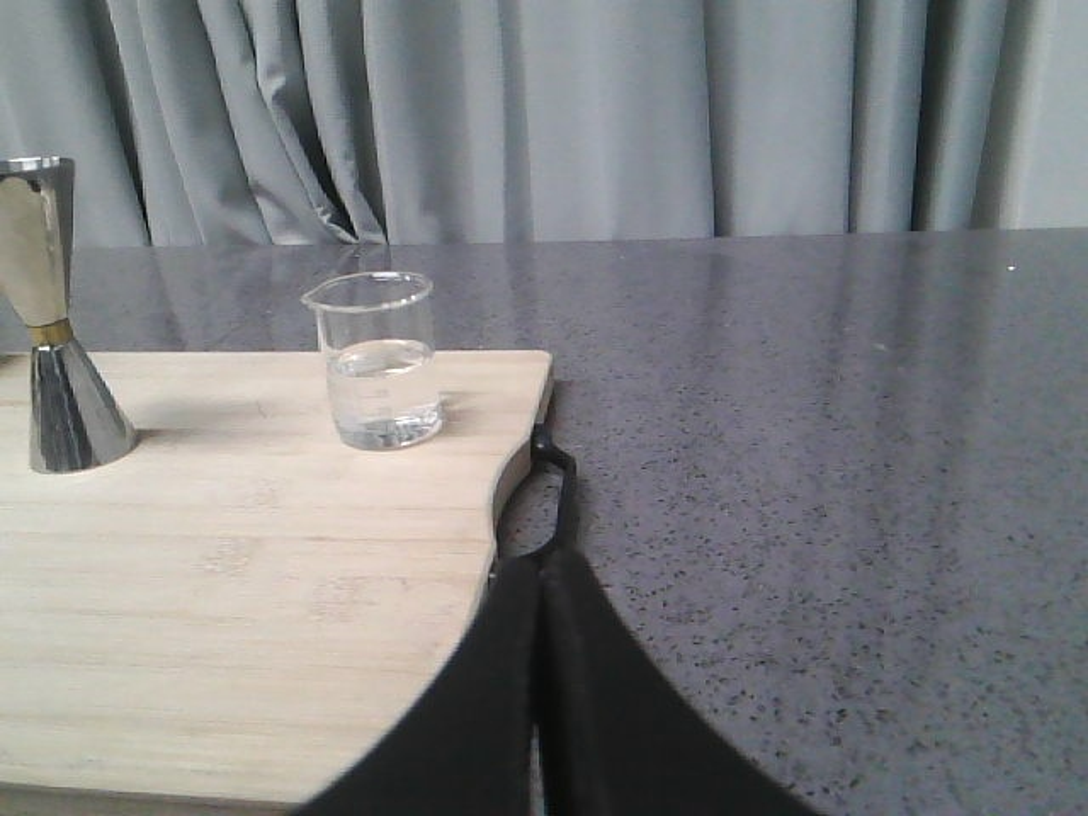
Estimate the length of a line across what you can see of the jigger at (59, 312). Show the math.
Physical span ~ 11.6 cm
Opposite edges: (33, 159), (87, 467)
Apparent span = sqrt((87 - 33)**2 + (467 - 159)**2) = 313 px
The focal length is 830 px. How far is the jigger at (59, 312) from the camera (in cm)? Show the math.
Depth = focal length * physical span / apparent span = 830 * 11.6 / 313 = 30.8 cm
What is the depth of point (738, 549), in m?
0.29
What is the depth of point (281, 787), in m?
0.18
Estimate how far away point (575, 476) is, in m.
0.32
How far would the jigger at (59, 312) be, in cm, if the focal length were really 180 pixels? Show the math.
Depth = focal length * physical span / apparent span = 180 * 11.6 / 313 = 6.7 cm
